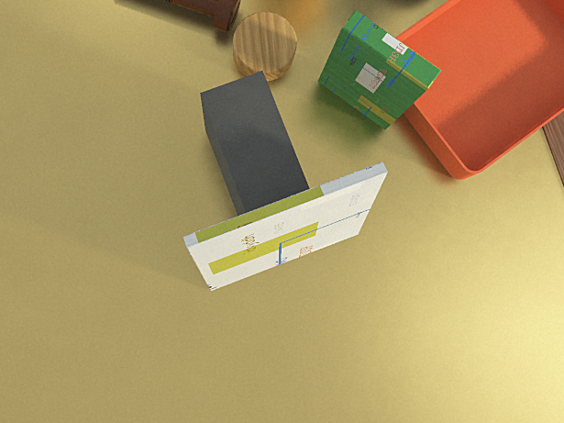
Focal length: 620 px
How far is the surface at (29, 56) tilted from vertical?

90°

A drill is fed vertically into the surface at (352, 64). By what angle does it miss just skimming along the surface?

0°

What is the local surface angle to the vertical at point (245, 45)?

90°

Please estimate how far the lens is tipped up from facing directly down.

8°

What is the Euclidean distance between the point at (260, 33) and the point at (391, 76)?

4.5in

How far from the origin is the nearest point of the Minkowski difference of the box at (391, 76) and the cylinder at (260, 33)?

0.9in

